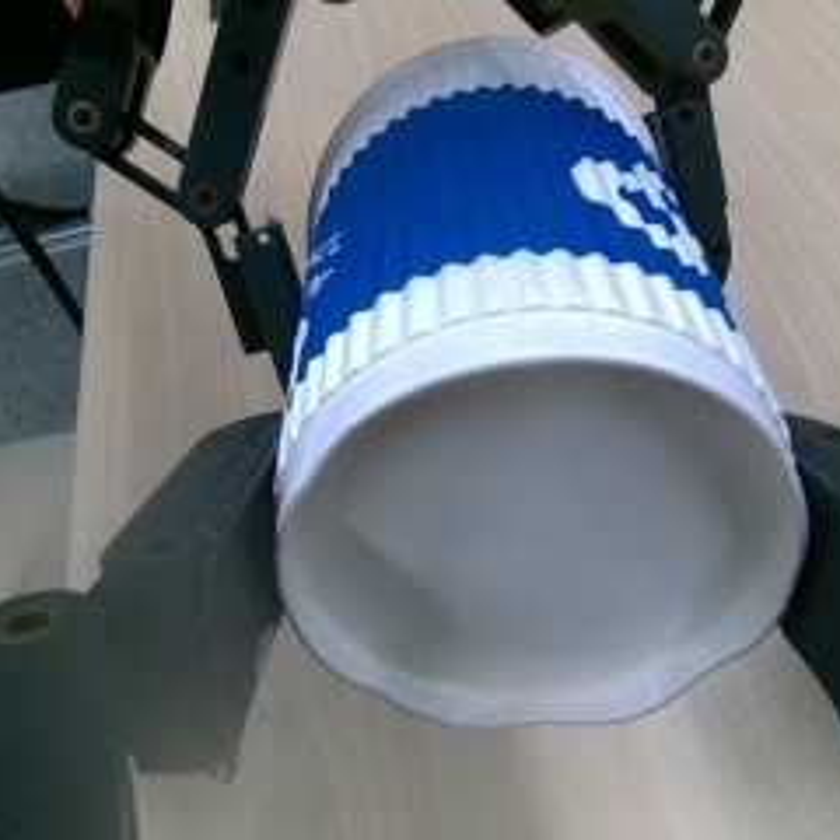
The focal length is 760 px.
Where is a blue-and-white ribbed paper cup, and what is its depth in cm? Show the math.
Pixel: (544, 509)
Edge pixels: (292, 388), (758, 373)
Size in the image = √((758 - 292)² + (388 - 373)²) = 466 px
Real size ≈ 4.6 cm
Depth = focal length × real size / size in the image = 760 × 4.6 / 466 = 7.5 cm
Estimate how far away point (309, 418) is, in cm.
7.3
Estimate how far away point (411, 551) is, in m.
0.078
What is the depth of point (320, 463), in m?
0.069
